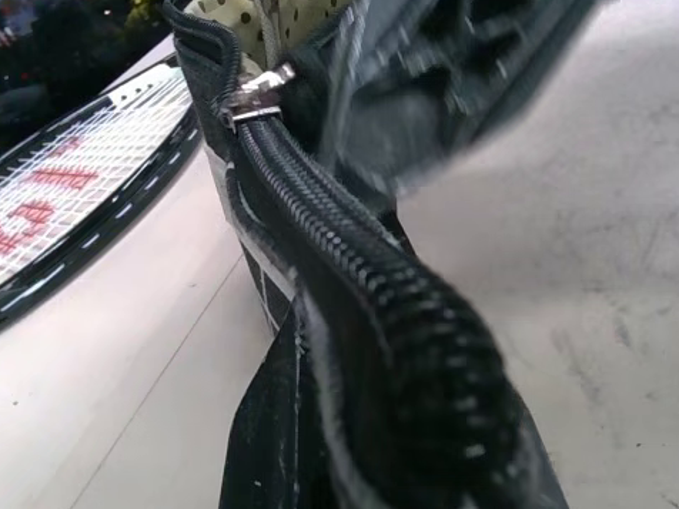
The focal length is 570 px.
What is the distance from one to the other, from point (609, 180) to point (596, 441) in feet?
0.35

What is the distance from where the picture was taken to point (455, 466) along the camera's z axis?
6.1cm

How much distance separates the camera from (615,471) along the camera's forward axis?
0.14 metres

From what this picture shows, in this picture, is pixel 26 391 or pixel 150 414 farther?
pixel 26 391

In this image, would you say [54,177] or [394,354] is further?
[54,177]

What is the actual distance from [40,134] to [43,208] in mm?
145

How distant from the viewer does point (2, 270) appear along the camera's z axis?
1.099 feet

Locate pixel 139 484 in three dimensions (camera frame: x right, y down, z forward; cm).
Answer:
(-6.8, 7.8, 18.7)

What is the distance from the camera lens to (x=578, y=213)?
20.4 centimetres

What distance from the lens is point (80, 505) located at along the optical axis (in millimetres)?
189

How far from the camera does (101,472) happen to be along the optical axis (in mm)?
197

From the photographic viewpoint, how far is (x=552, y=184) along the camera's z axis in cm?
22.0

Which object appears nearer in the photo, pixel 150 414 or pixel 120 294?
pixel 150 414

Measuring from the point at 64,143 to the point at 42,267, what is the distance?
213 mm

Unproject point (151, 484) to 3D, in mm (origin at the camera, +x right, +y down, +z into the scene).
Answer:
(-63, 77, 185)

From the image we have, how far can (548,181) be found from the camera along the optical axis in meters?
0.22
